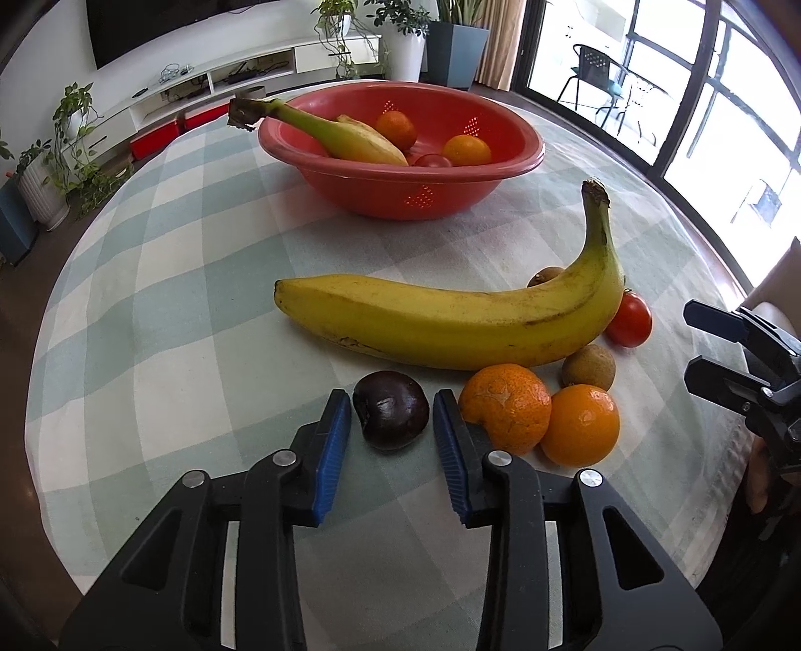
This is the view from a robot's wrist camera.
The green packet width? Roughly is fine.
I can't answer that: there isn't a green packet in the photo.
